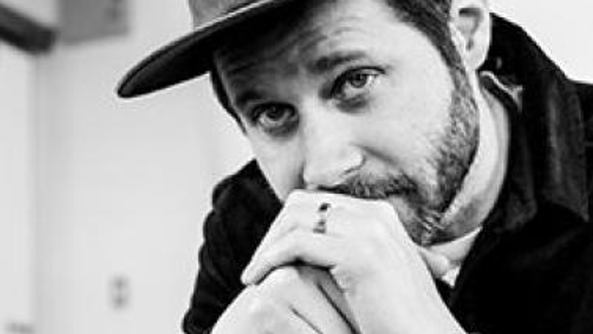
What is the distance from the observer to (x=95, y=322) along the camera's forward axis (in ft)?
12.4

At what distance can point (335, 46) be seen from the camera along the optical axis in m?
1.00

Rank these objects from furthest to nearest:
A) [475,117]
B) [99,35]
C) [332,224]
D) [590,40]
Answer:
[99,35]
[590,40]
[475,117]
[332,224]

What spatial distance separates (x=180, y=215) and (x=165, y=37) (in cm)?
53

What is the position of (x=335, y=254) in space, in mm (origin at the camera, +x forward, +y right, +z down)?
(877, 26, 58)

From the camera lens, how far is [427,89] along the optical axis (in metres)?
1.07

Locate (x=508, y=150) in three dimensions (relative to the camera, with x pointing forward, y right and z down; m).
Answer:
(1.19, 0.19, -0.01)

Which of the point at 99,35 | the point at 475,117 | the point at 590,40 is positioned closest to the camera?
the point at 475,117

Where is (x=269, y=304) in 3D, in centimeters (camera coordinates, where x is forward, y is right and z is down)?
(93, -2, 10)

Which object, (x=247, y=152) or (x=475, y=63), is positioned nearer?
(x=475, y=63)

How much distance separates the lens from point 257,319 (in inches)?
37.4

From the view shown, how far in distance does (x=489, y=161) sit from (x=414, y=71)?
0.16 metres

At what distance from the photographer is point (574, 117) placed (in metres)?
1.16

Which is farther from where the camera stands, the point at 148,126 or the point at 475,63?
the point at 148,126

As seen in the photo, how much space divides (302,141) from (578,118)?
29cm

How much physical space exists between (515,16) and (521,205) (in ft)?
7.50

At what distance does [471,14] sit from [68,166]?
2.84 m

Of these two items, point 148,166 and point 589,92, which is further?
point 148,166

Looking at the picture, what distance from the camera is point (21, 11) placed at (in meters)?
3.84

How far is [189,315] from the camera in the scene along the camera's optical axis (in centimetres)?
130

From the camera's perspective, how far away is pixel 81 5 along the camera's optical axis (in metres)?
3.96

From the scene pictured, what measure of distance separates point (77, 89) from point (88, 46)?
0.13 meters

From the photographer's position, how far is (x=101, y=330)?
375 cm
